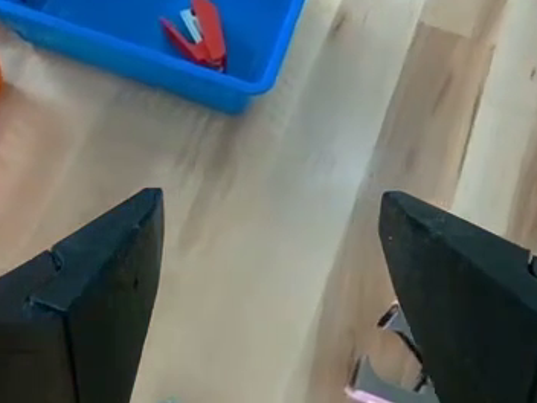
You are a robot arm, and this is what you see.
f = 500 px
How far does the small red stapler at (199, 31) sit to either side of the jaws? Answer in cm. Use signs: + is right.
-2.7
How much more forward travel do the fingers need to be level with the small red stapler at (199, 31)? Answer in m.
0.165
